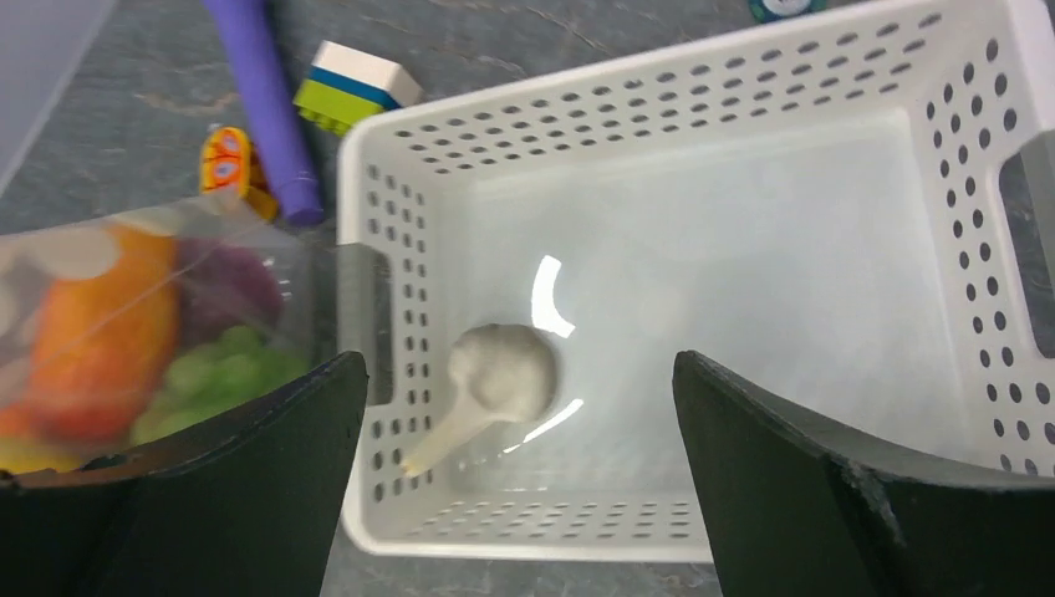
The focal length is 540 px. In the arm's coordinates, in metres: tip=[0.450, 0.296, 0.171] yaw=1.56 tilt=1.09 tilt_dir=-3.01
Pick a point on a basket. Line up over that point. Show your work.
Basket: at (747, 98)
Going straight down, the gripper lands at: (597, 379)
Error right in the picture ≈ 0.082 m
Error up in the picture ≈ 0.132 m
Picture right, in the arm's axes = (cos(yaw), sin(yaw)) = (cos(1.56), sin(1.56)) = (0.011, 1.000)
Picture up, in the arm's axes = (-sin(yaw), cos(yaw)) = (-1.000, 0.011)
Move = error right × picture right + error up × picture up = 0.082 × (0.011, 1.000) + 0.132 × (-1.000, 0.011) = (-0.131, 0.083) m
Goal = tip + move = (0.450, 0.296) + (-0.131, 0.083) = (0.319, 0.379) m
Length of the move = √((-0.131)² + 0.083²) = 0.155 m
Lined up to begin with (within 0.02 m)? 0.155 ≥ 0.02, so no
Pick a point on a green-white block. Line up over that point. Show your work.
Green-white block: at (356, 86)
Going straight down, the gripper lands at: (597, 379)
Error right in the picture ≈ -0.146 m
Error up in the picture ≈ 0.185 m
Picture right, in the arm's axes = (cos(yaw), sin(yaw)) = (cos(1.56), sin(1.56)) = (0.011, 1.000)
Picture up, in the arm's axes = (-sin(yaw), cos(yaw)) = (-1.000, 0.011)
Move = error right × picture right + error up × picture up = -0.146 × (0.011, 1.000) + 0.185 × (-1.000, 0.011) = (-0.187, -0.144) m
Goal = tip + move = (0.450, 0.296) + (-0.187, -0.144) = (0.263, 0.152) m
Length of the move = √((-0.187)² + (-0.144)²) = 0.236 m
Lined up to begin with (within 0.02 m)? 0.236 ≥ 0.02, so no
